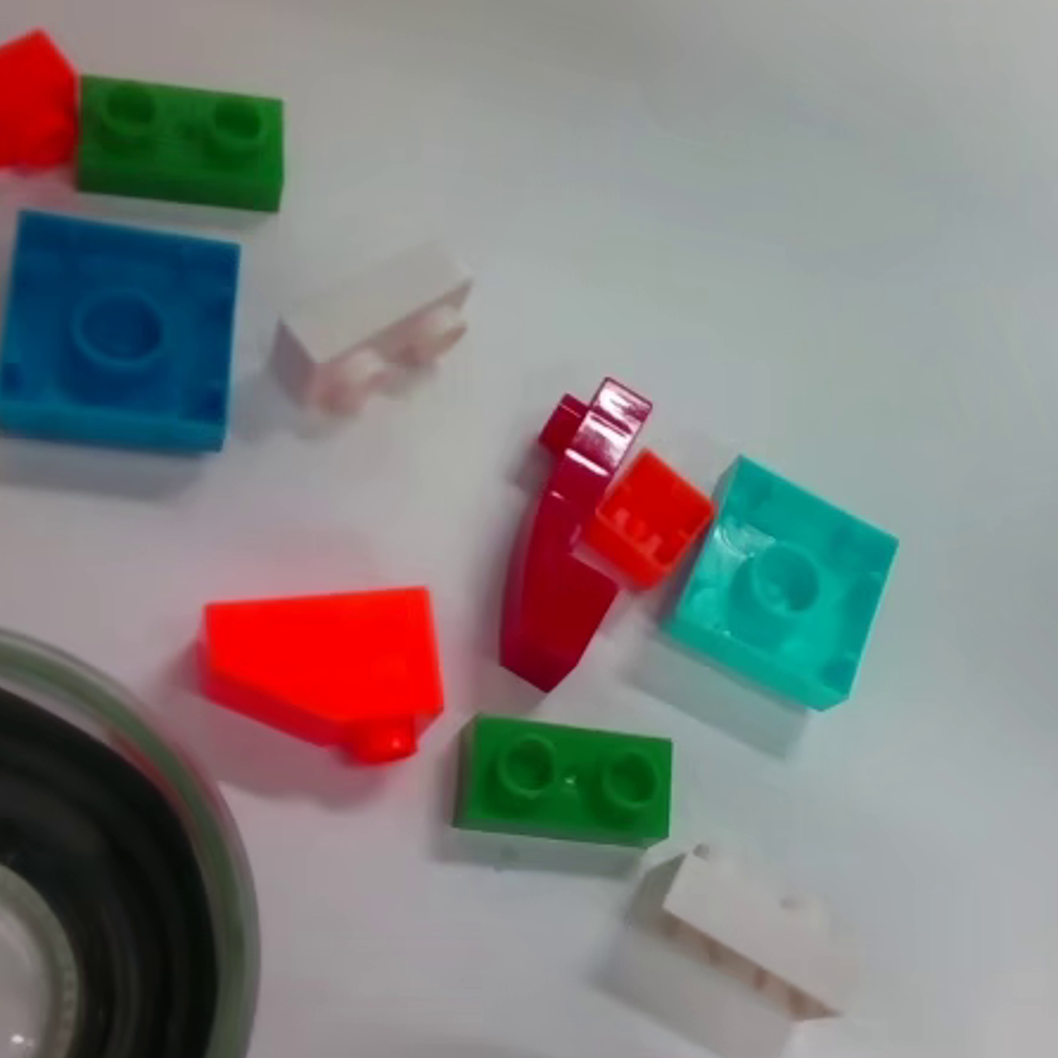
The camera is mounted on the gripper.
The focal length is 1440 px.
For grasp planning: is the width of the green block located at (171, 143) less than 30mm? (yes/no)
yes
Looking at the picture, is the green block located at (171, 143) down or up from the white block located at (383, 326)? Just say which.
up
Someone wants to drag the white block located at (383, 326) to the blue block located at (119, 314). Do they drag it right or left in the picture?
left
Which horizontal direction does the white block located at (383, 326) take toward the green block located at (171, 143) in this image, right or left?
left
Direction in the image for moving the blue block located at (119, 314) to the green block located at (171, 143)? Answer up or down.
up
